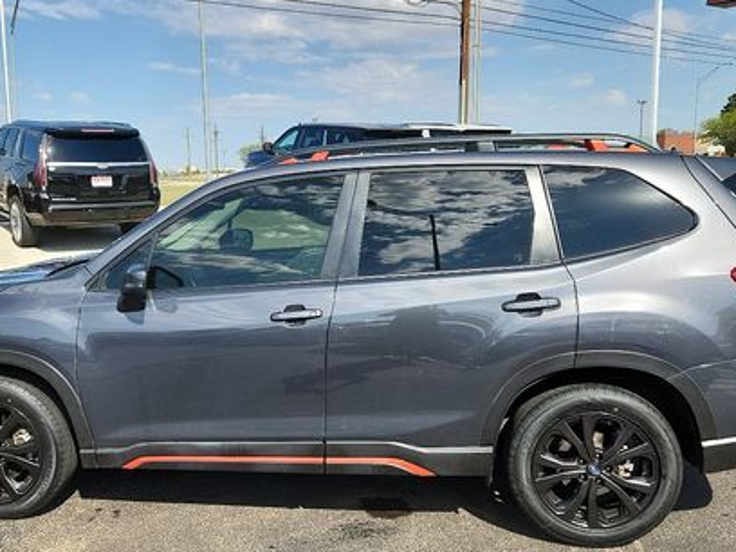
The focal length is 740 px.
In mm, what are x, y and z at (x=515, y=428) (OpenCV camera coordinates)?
(651, 681, 3354)

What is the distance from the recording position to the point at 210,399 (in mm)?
3315

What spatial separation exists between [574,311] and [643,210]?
58 cm

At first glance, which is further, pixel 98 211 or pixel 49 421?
pixel 98 211

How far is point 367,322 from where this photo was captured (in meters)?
3.23

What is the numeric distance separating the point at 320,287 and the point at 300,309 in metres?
0.14

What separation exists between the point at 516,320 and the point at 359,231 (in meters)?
0.79

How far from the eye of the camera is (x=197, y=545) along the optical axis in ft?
10.8

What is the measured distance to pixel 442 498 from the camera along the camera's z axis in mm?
3849

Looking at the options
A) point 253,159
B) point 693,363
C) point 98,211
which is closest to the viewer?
point 693,363

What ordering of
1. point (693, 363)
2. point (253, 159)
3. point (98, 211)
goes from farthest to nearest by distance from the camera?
point (253, 159) → point (98, 211) → point (693, 363)

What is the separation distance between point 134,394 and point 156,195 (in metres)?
8.40

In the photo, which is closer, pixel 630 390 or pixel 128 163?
pixel 630 390

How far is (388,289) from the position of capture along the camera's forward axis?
10.7 feet

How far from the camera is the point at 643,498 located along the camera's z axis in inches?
132

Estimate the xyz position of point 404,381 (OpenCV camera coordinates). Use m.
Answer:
(0.16, 0.46, 3.27)

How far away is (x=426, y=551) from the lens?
331 centimetres

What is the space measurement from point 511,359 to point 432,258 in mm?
556

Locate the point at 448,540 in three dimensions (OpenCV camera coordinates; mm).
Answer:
(365, 1213, 3408)

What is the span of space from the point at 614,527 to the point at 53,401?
8.69 feet

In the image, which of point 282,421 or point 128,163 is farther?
point 128,163

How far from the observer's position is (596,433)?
3.38 m

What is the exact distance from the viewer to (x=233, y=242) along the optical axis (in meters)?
3.48
